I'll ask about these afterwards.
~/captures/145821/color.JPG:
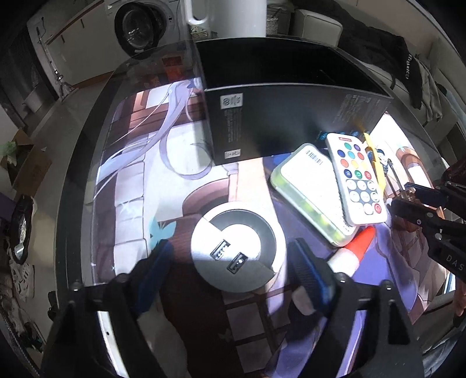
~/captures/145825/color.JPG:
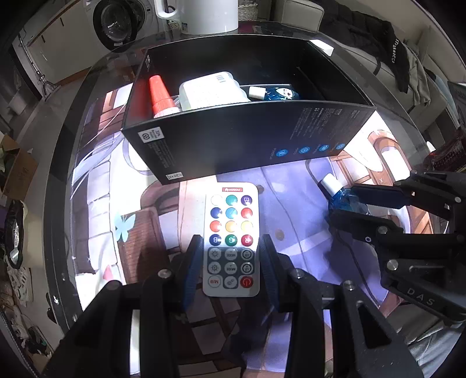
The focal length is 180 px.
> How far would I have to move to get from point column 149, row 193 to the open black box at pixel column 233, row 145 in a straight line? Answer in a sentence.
The open black box at pixel column 233, row 145 lies at a distance from point column 149, row 193 of about 8.3 cm.
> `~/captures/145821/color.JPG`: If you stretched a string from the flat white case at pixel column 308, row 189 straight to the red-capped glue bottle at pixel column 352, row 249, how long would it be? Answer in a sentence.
The actual distance between the flat white case at pixel column 308, row 189 and the red-capped glue bottle at pixel column 352, row 249 is close to 5.5 cm.
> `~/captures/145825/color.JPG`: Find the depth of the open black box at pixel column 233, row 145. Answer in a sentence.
The image puts the open black box at pixel column 233, row 145 at a depth of 11.6 cm.
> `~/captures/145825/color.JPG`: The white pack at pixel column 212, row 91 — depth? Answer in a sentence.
The white pack at pixel column 212, row 91 is at a depth of 13.3 cm.
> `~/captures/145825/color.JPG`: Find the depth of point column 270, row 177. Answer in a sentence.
The camera is separated from point column 270, row 177 by 15.0 cm.
